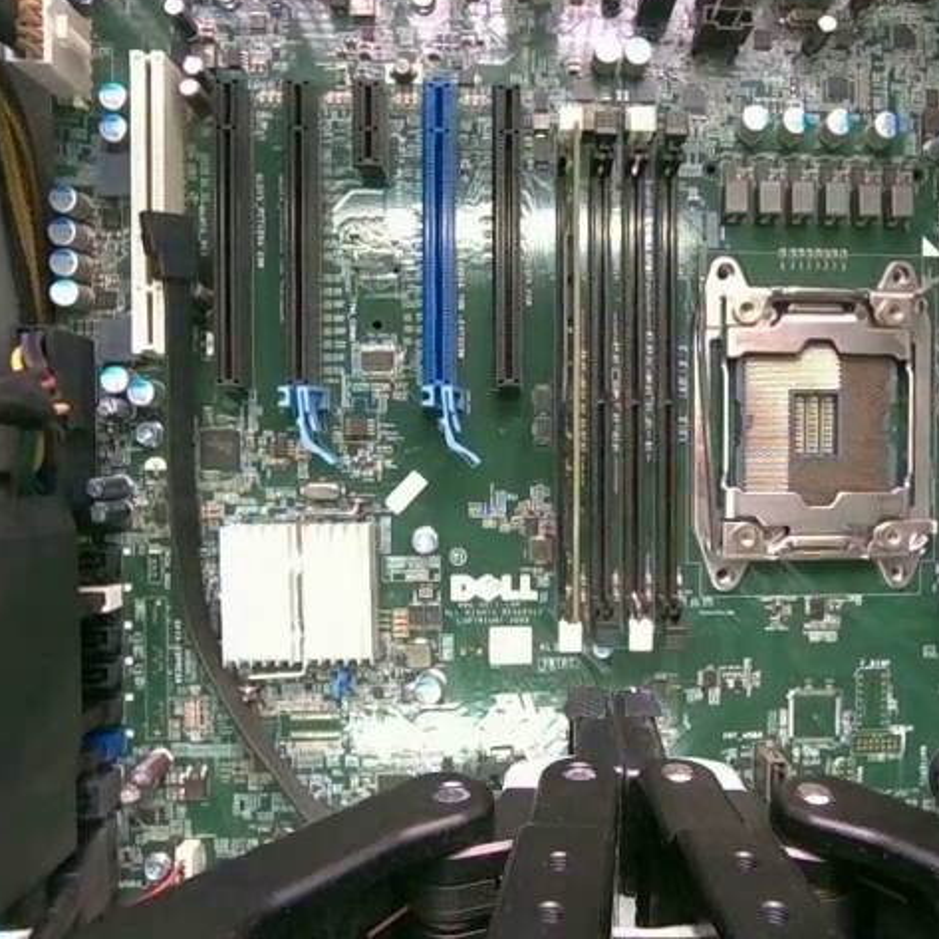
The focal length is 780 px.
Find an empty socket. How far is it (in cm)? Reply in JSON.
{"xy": [808, 425], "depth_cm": 24.3}
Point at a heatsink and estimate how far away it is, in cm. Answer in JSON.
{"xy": [298, 592], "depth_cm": 23.0}
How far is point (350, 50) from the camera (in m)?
0.236
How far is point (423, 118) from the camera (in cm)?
23.2
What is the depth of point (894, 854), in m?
0.090
